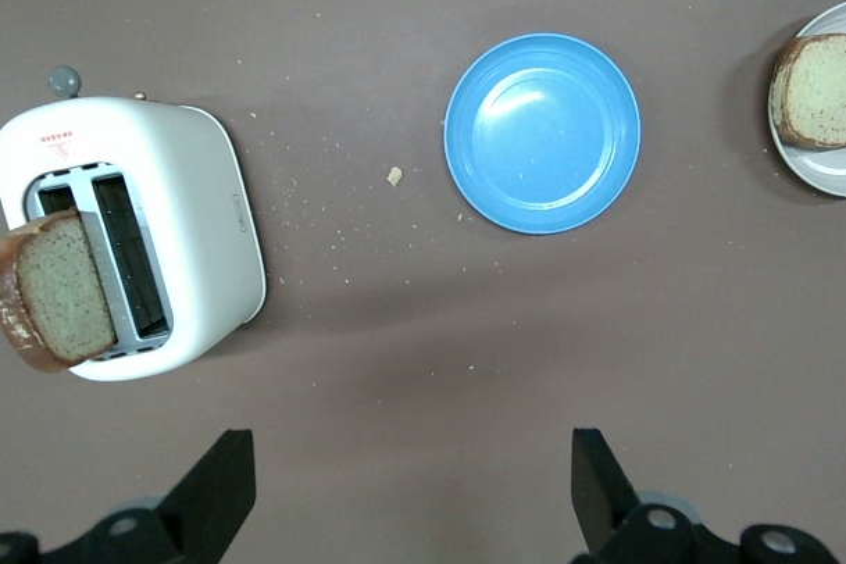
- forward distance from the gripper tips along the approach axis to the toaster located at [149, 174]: 246 mm
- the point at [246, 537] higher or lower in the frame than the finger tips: lower
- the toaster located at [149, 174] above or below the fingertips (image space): above
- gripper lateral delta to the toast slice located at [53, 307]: 261 mm left
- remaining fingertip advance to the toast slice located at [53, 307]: 201 mm
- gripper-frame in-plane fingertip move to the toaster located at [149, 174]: 216 mm left and 88 mm up
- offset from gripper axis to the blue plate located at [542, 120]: 105 mm right and 147 mm up
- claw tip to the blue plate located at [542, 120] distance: 442 mm
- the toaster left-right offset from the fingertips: 216 mm left
